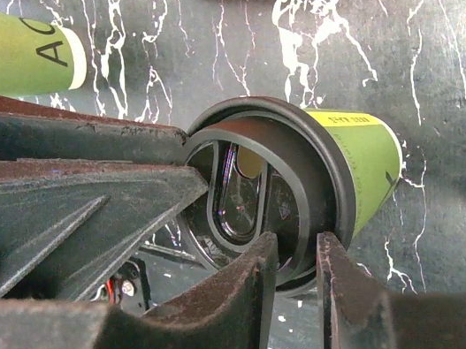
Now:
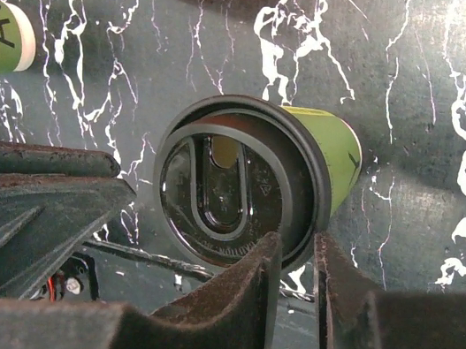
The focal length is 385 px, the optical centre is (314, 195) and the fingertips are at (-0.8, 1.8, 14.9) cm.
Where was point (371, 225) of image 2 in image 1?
[404, 217]
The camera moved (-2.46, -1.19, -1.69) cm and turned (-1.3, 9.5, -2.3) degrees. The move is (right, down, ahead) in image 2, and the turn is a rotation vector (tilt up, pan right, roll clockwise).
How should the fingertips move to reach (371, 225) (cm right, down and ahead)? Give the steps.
In image 1: (404, 217)
Lens distortion: small
Corrected for the turn = (404, 217) rotated by (1.3, -9.5, 2.3) degrees = (338, 210)
Shift in x = 338 - 371 = -33 px
Pixels from centre = 338 - 314 = 24 px
Depth = (focal length * move right - pixels from centre * move ahead) / shift = (385 * (-2.46) - 24 * (-1.69)) / (-33) = (-947.1 - (-40.56)) / (-33) = -906.54 / (-33) = 27.5 cm
Right of the camera = (x - centre x) * depth / focal length = (371 - 314) * 27.5 / 385 = 4.1 cm
Down from the camera = (y - centre y) * depth / focal length = (225 - 195) * 27.5 / 385 = 2.1 cm
Offset = (right, down, depth) - fingertips = (4.1, 2.1, 27.5) - (-0.8, 1.8, 14.9) = (4.9, 0.3, 12.6) cm
Between the fingers? no
